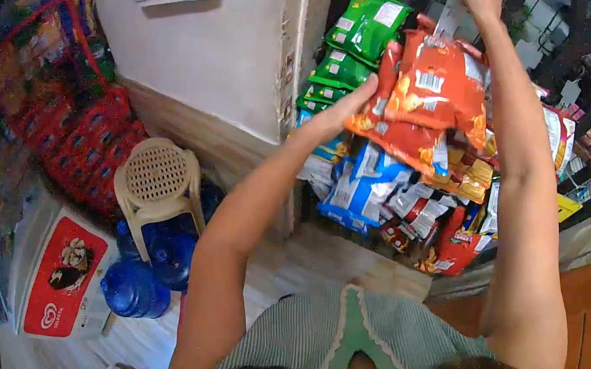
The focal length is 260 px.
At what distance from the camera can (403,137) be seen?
31.9 cm

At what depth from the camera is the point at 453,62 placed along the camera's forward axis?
0.268 m

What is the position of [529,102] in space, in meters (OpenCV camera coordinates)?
(0.255, -0.100, 0.194)

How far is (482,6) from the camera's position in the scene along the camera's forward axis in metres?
0.208

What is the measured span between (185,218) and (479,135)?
94.6cm

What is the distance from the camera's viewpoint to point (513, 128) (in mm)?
208

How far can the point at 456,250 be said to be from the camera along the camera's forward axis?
0.582 m

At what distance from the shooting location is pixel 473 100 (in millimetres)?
259

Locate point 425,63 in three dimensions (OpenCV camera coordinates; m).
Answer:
(0.155, -0.156, 0.272)

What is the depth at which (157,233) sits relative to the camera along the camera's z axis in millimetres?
880

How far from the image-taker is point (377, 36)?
0.360 metres

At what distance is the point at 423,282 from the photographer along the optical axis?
1.283 m

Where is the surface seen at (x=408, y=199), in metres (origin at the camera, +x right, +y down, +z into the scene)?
(0.273, 0.034, 0.590)

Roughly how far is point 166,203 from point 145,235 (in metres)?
0.179
